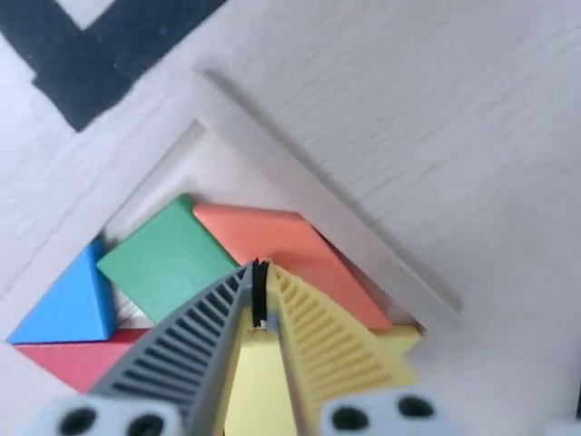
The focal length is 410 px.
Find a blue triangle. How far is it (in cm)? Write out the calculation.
Pixel: (75, 312)
Opposite edges: (50, 287), (108, 337)
Apparent size = √((108 − 50)² + (337 − 287)²) = 77 px
Real size ≈ 2.5 cm
Distance = focal length × real size ÷ apparent size = 410 × 2.5 ÷ 77 = 13.3 cm
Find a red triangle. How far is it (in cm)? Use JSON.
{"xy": [79, 363], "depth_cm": 14.5}
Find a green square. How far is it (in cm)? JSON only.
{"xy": [170, 258], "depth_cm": 13.3}
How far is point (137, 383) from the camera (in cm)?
7.9
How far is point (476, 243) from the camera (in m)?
0.138
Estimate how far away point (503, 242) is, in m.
0.137
